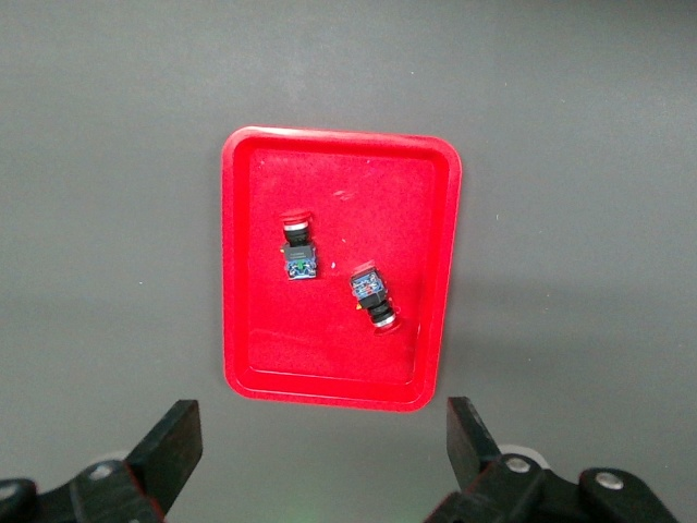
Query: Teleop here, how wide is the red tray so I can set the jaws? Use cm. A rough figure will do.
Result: About 27 cm.
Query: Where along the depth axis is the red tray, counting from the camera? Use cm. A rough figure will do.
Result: About 49 cm.
